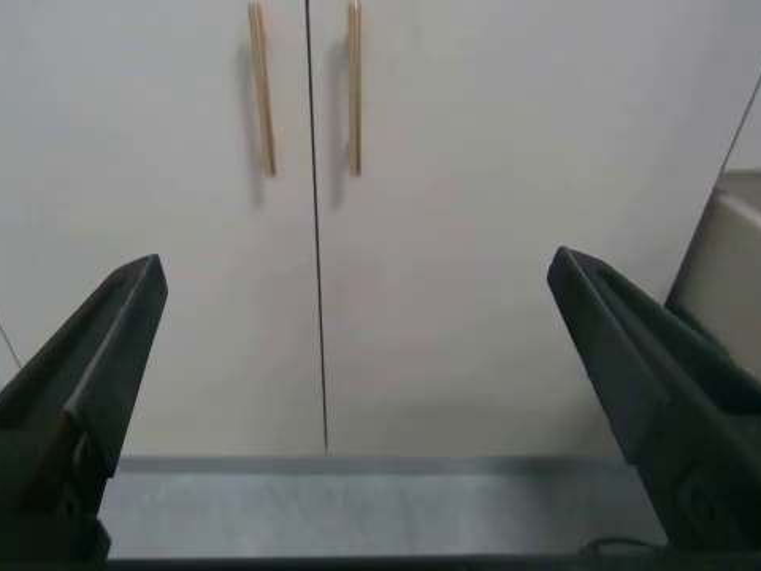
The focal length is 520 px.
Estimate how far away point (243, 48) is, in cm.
46.2
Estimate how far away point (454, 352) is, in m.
0.66
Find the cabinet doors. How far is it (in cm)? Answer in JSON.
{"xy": [451, 238], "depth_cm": 57.0}
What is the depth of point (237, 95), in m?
0.49
